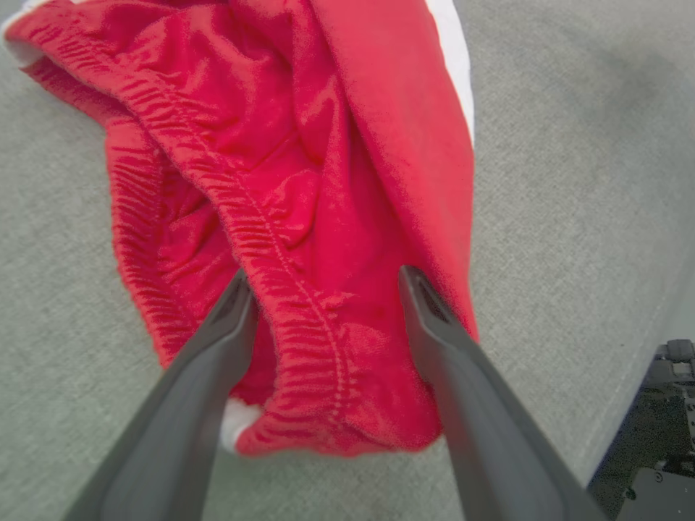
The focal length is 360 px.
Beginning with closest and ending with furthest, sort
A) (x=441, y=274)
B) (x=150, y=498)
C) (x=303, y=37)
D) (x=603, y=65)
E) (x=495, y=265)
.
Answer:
(x=150, y=498), (x=441, y=274), (x=303, y=37), (x=495, y=265), (x=603, y=65)

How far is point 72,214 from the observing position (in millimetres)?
127

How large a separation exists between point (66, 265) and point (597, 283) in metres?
0.202

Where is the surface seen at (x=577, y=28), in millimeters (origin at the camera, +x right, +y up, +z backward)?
(148, 149, -220)

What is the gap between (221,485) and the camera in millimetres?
101

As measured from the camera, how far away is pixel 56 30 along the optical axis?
13.0 cm

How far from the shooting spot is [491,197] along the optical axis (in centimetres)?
15.4

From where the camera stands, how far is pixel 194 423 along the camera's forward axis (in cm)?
6.1

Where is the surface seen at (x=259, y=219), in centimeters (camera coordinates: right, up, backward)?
(-2.8, 1.3, -11.2)

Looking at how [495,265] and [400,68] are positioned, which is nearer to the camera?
[400,68]

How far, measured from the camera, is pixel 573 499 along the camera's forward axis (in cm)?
5.1

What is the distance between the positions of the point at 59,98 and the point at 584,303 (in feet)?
0.760

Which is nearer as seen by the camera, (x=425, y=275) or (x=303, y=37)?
(x=425, y=275)

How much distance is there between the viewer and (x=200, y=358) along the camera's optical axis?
0.069 metres

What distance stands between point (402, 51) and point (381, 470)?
0.137 meters

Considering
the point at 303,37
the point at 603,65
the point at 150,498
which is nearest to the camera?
the point at 150,498

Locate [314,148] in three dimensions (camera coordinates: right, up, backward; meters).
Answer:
(-0.012, 0.040, -0.125)

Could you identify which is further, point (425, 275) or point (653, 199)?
point (653, 199)

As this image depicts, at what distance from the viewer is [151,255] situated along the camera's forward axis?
120 millimetres

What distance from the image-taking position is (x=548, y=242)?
0.149 meters

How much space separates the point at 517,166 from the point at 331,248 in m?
0.106

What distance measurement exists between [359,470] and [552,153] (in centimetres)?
16.2
